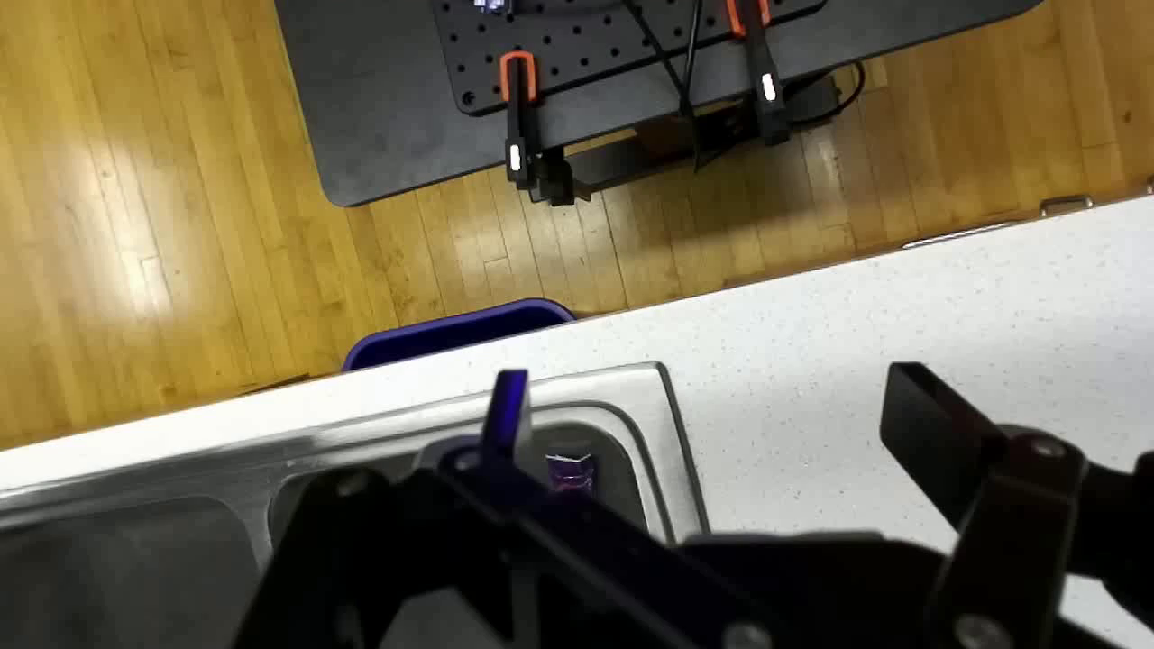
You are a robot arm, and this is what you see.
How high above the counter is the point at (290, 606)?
453 mm
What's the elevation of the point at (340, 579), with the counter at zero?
448 mm
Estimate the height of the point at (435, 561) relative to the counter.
422 mm
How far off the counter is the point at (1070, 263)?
0 mm
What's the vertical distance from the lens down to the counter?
524 mm
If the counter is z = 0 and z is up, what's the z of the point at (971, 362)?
0 mm
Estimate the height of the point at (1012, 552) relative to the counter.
435 mm
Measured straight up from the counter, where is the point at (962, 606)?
445 mm
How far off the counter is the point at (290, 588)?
450 mm
